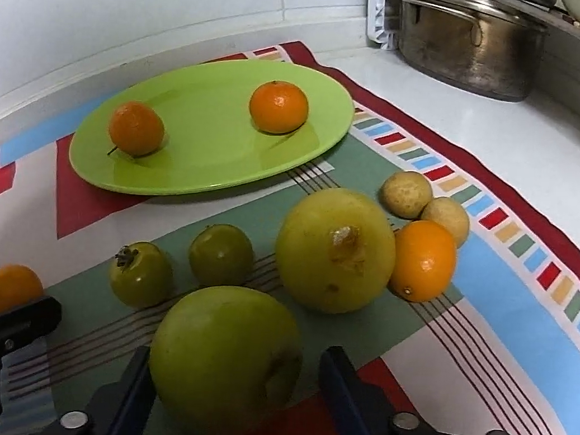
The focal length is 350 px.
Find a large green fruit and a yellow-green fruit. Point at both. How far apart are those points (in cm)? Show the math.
Large green fruit: pixel (226, 350), depth ~ 9.0 cm
Yellow-green fruit: pixel (335, 247), depth ~ 11.1 cm
Gap across the image ~ 4.5 cm
Depth gap = 11.1 - 9.0 = 2.1 cm
Straight-line distance = sqrt(gap across the image**2 + depth gap**2) = sqrt(4.5**2 + 2.1**2) = 5.0 cm
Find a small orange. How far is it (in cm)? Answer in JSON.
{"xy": [279, 106], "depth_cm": 21.1}
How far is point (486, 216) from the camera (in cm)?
16.7
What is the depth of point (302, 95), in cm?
21.4
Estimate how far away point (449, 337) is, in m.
0.12
